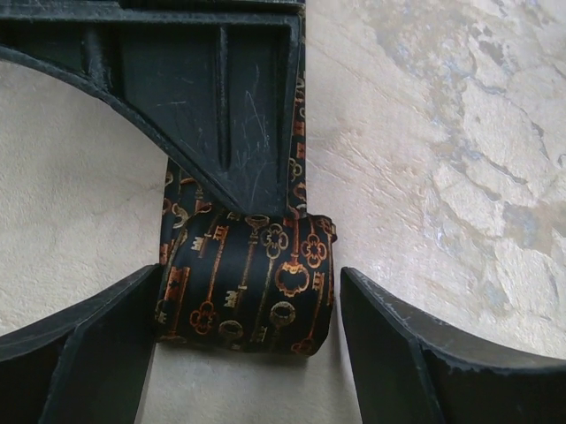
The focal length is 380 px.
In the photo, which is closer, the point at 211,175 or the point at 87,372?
the point at 87,372

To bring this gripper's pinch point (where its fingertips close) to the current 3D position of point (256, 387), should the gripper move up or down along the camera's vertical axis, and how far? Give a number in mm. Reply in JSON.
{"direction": "down", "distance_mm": 40}

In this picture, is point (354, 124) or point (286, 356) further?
point (354, 124)

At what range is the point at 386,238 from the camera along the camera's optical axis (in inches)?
7.01

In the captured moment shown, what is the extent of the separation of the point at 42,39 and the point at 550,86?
0.908 feet

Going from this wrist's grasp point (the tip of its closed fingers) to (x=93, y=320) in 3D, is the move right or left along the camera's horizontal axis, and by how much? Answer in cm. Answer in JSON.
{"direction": "left", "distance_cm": 3.3}

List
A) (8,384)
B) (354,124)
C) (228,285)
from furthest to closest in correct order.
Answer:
(354,124), (228,285), (8,384)

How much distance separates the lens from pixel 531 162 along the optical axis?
213 mm

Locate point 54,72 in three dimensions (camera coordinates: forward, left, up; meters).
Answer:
(0.107, 0.066, 0.040)

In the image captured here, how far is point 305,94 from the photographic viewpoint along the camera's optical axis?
0.211 meters

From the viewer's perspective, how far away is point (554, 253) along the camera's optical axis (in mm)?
188

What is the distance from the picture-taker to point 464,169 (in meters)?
0.204

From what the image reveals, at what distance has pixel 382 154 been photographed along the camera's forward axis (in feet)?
0.657

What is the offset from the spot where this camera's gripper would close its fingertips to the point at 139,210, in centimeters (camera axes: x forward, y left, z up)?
(1.7, 5.0, 2.6)

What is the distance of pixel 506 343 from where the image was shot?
0.164m

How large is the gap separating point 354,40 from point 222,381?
0.206 meters

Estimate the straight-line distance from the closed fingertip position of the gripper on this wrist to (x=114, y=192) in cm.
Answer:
7.3

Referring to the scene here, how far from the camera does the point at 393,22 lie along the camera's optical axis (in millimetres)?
251

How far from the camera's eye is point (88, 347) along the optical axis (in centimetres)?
8.8

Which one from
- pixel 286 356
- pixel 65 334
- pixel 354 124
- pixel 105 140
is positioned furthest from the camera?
pixel 354 124

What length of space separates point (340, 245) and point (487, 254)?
7.1 cm

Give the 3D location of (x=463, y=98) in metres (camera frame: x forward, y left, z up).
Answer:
(0.229, -0.107, 0.067)

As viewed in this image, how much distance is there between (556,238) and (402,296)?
91 millimetres

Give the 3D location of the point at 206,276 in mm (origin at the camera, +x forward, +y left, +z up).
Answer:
(123, 25, -21)

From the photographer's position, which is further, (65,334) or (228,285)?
(228,285)

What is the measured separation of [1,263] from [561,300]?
0.241 m

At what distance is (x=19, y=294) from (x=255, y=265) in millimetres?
95
